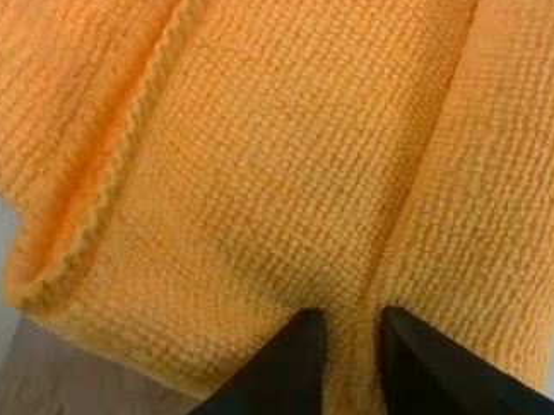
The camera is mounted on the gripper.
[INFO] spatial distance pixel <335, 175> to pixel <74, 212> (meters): 0.05
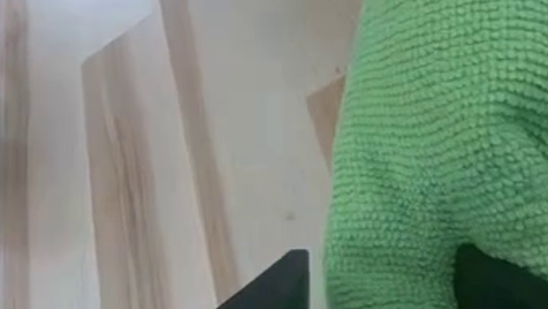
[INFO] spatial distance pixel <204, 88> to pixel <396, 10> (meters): 0.07
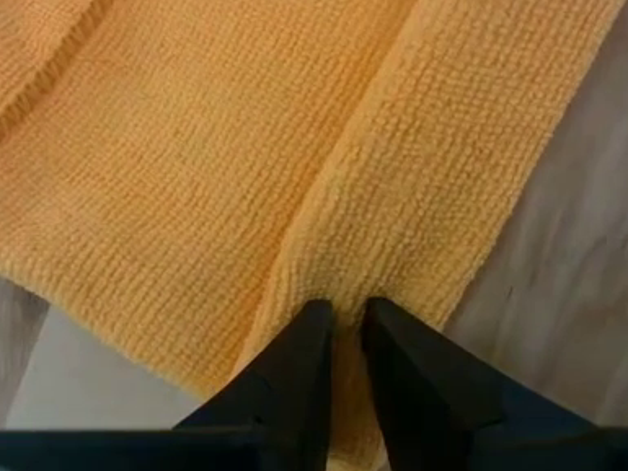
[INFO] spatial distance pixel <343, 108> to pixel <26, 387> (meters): 0.10
